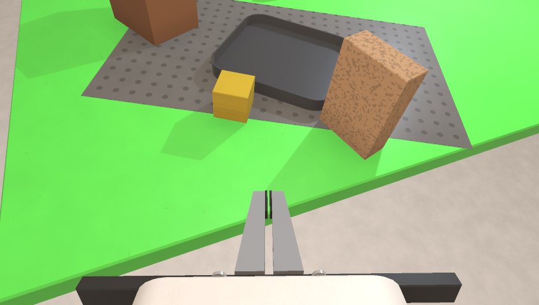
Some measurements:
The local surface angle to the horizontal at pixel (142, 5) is 90°.
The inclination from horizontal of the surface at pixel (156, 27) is 90°.
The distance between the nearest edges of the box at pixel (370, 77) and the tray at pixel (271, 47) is 0.9 cm.
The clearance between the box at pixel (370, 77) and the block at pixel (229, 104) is 8.6 cm.
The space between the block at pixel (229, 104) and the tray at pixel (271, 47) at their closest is 1.7 cm.
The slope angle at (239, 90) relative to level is 0°.
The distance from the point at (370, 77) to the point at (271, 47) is 21.9 cm.
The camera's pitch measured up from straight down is 39°.
